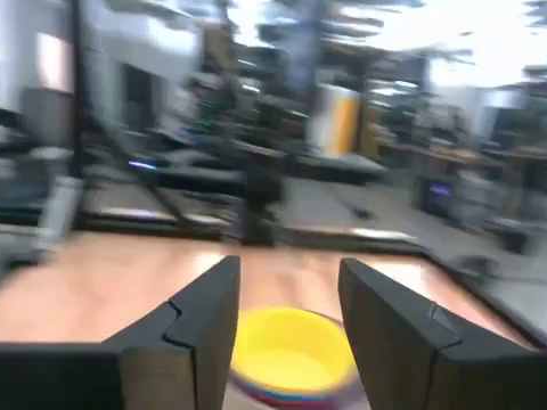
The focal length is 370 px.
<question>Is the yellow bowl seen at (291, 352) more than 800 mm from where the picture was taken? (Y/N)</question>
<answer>N</answer>
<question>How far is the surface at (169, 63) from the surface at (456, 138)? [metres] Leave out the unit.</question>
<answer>3.703</answer>
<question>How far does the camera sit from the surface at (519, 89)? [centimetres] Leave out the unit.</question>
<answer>458.9</answer>
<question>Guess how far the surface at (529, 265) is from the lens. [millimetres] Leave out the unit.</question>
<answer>3702</answer>
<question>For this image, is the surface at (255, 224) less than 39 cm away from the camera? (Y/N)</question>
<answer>N</answer>
